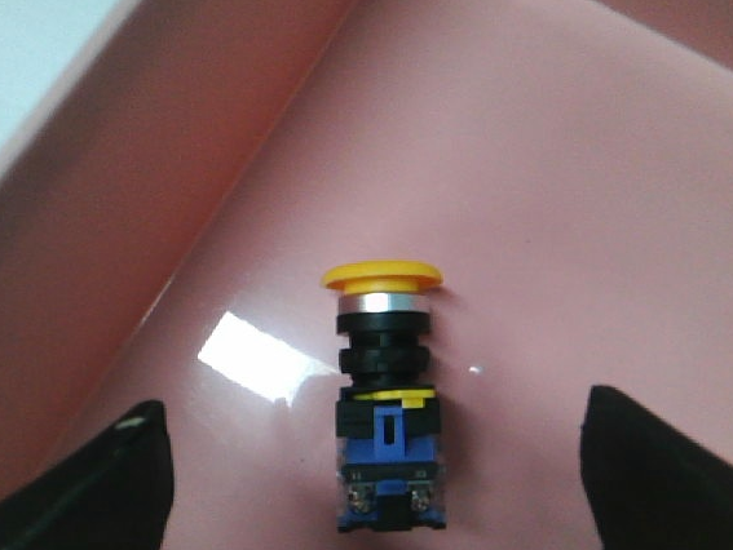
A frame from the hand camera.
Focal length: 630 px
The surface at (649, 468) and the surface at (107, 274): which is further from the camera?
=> The surface at (107, 274).
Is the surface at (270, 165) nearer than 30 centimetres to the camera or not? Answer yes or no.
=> Yes.
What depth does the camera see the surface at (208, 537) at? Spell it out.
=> Twenty centimetres.
